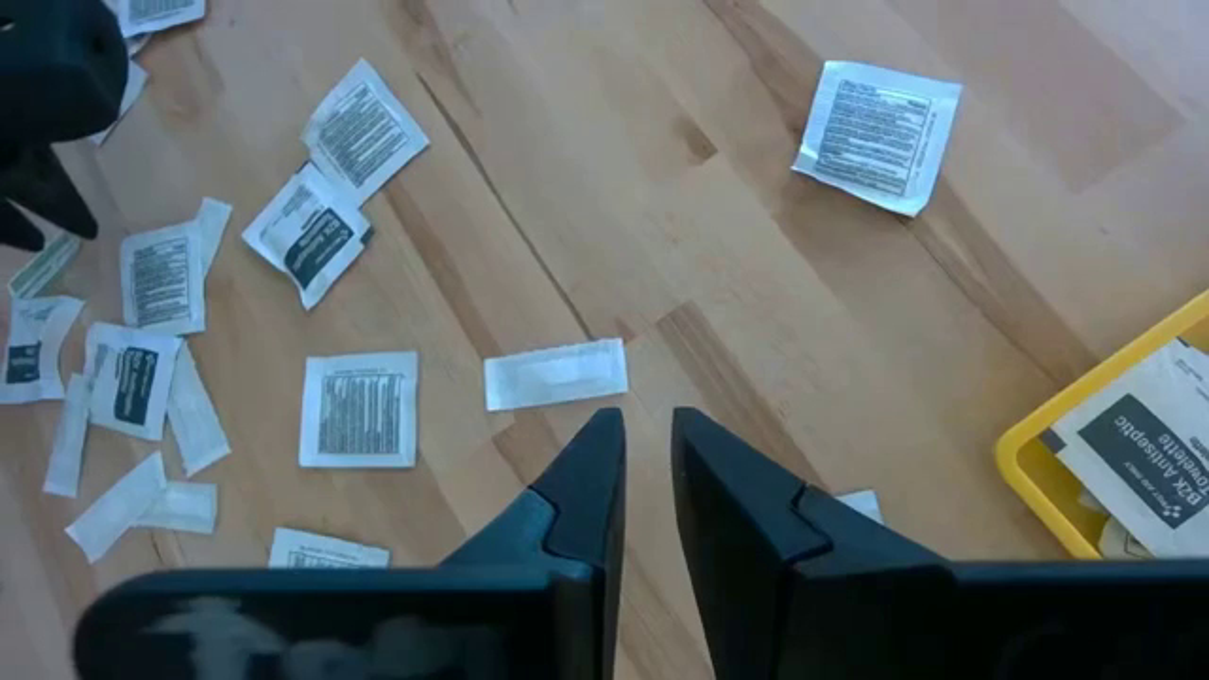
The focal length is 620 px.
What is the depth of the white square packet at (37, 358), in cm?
32.2
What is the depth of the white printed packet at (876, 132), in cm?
22.8
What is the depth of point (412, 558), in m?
0.257
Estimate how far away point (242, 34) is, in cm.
32.3
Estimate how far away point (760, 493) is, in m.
0.074
